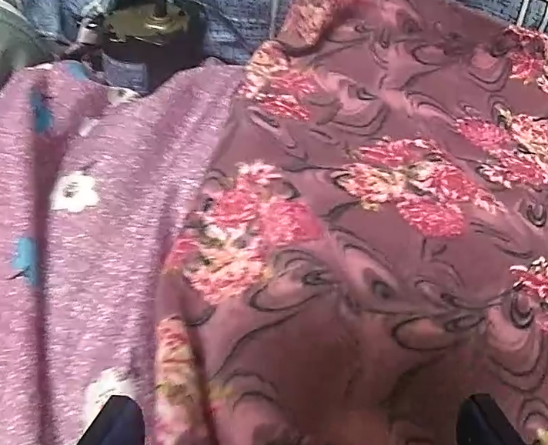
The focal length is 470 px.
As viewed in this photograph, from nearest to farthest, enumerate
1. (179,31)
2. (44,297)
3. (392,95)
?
(44,297) → (392,95) → (179,31)

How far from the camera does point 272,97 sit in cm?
22.1

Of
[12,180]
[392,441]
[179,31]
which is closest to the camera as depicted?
[392,441]

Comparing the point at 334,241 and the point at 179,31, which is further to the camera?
the point at 179,31

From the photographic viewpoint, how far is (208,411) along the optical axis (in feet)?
0.43

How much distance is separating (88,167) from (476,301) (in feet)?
0.56

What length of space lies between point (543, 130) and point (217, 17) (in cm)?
20.7

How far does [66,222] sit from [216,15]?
0.17m

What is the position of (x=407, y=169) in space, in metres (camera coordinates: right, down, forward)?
(0.055, -0.023, 0.191)

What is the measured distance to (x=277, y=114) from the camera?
21.2 cm

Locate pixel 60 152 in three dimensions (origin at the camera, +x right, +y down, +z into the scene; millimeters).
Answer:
(-101, -35, 208)

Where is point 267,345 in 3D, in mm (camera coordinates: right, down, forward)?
(-2, 37, 140)

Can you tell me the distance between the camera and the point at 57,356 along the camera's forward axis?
0.480 ft

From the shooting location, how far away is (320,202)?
0.578 ft

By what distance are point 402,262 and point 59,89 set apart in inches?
7.96

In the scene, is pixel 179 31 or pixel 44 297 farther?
pixel 179 31

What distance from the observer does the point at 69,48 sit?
0.28 metres

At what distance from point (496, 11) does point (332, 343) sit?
22.4cm

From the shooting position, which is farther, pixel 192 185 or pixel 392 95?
pixel 392 95

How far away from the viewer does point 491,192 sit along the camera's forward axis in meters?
0.19

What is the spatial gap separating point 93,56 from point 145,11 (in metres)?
0.04

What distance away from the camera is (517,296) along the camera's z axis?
0.509 feet

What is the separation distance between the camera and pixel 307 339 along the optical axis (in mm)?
140
